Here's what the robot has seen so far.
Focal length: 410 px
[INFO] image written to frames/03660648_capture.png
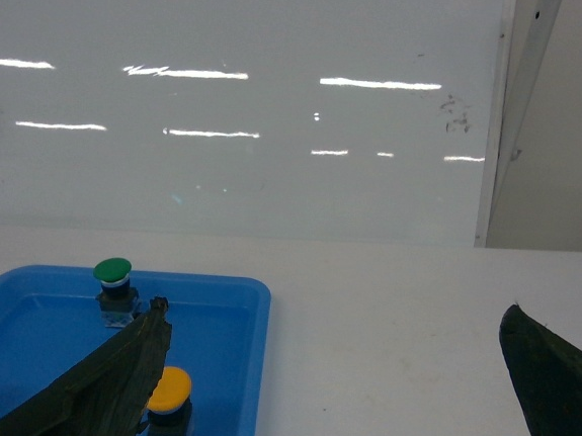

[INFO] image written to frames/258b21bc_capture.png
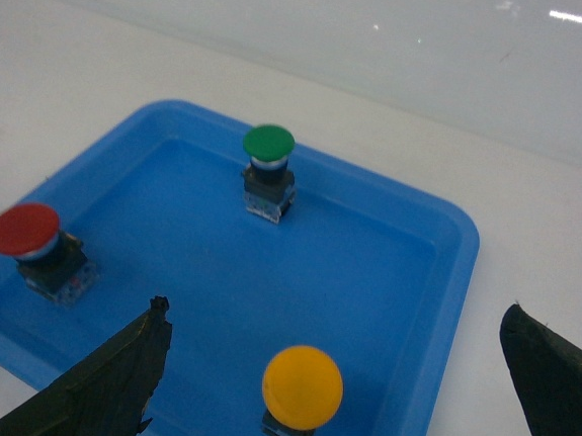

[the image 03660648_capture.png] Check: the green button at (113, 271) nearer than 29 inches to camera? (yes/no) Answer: yes
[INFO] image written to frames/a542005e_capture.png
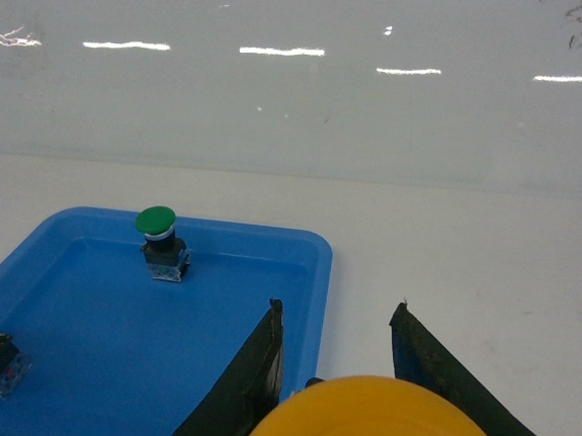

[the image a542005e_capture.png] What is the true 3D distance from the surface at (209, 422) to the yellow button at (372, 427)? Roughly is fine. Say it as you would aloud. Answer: one inch
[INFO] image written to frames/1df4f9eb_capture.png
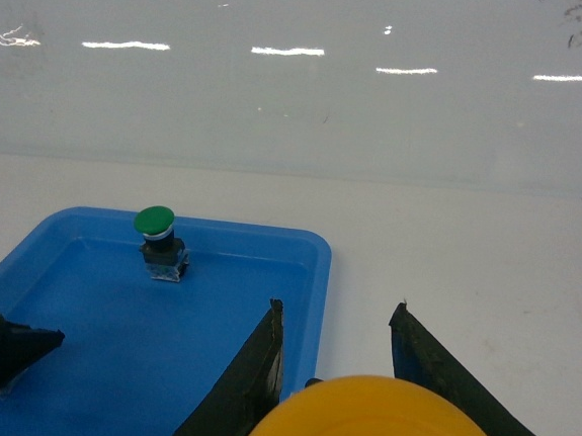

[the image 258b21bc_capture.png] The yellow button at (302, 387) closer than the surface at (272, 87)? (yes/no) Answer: yes
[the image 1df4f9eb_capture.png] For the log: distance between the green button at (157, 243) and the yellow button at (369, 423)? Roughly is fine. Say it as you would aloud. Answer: fourteen inches
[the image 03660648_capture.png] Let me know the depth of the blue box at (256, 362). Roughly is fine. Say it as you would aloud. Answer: fifteen inches
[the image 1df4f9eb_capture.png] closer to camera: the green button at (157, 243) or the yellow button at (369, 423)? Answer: the yellow button
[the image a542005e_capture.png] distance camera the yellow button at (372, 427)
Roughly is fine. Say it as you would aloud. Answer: two inches
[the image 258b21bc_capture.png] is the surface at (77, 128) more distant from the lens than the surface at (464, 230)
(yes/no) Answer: yes
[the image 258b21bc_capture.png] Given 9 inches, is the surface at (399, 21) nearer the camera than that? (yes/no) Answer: no
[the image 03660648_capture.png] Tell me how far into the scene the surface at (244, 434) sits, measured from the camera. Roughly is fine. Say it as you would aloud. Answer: twelve inches
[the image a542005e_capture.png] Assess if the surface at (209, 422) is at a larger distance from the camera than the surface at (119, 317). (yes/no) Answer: no
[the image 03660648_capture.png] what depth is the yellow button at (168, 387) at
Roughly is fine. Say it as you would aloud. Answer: twelve inches
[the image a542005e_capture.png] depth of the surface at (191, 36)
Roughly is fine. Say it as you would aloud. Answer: twenty-two inches
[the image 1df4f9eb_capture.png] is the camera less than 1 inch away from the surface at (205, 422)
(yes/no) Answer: no
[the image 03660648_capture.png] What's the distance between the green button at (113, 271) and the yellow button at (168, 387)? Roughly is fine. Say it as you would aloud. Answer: seven inches
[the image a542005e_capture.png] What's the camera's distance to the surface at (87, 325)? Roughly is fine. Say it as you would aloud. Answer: fifteen inches
